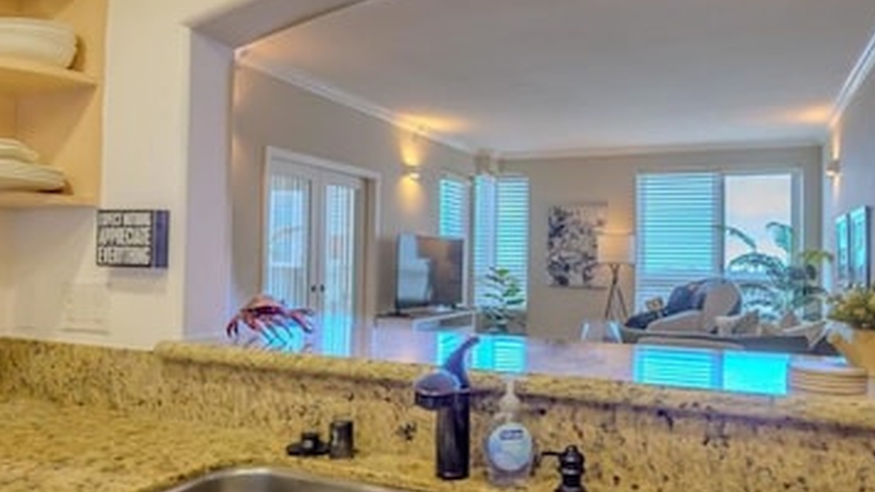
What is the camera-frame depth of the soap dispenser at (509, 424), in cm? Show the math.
Opposite edges: (510, 378), (510, 483)
Actual size across the view ≈ 17.8 cm
Apparent size = 483 - 378 = 105 px
Focal length ≈ 680 px
Depth = focal length * actual size / apparent size = 680 * 17.8 / 105 = 115.3 cm
